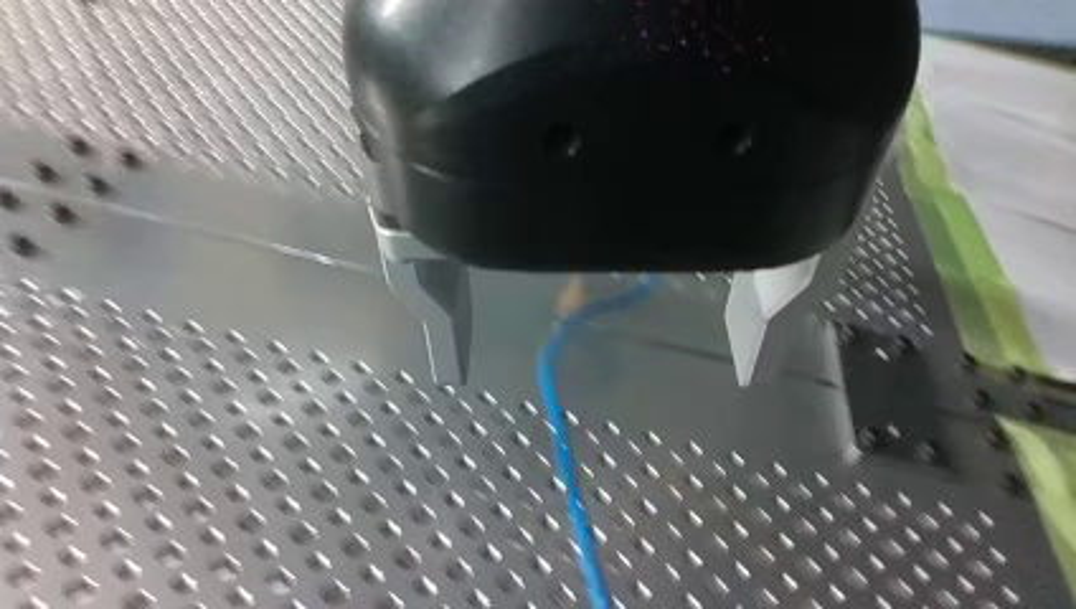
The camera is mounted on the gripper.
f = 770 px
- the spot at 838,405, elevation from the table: 0.0 inches
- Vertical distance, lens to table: 10.3 inches
